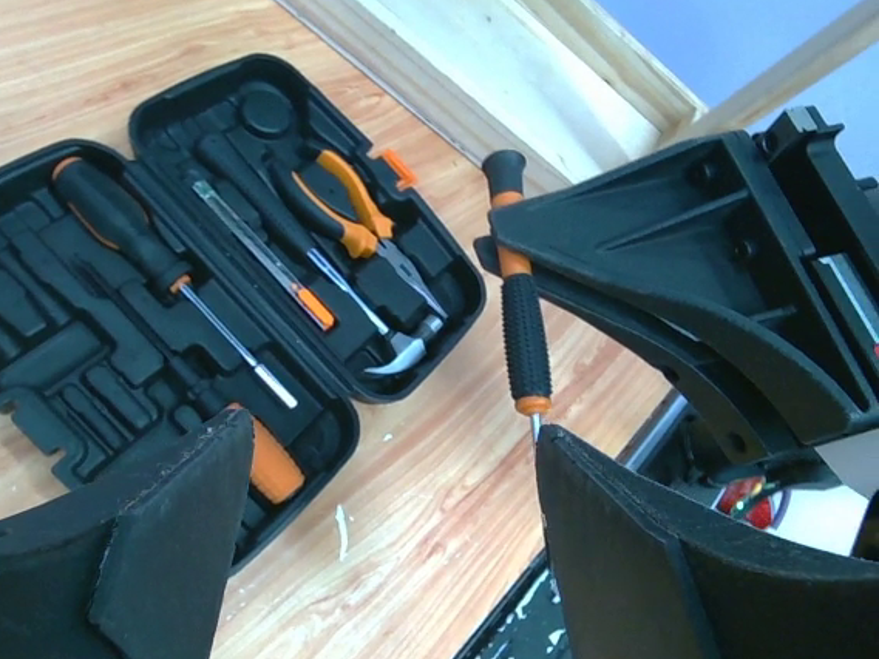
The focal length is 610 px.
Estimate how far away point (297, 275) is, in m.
0.408
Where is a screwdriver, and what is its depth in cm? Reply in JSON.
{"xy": [101, 204], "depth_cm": 34.7}
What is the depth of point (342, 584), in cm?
37.6
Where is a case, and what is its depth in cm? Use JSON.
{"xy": [56, 331], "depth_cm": 33.4}
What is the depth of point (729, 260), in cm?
19.3
